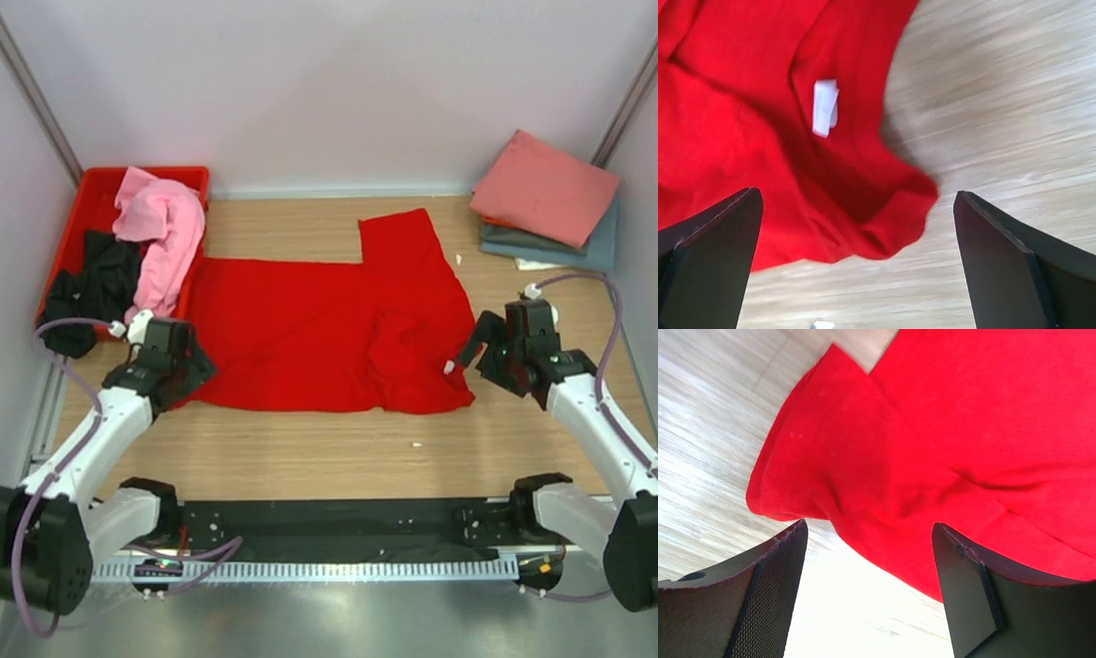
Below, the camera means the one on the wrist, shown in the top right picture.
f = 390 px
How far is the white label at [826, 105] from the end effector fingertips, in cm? Distance from the claw tips to the white label at [826, 105] is estimated at 7 centimeters.
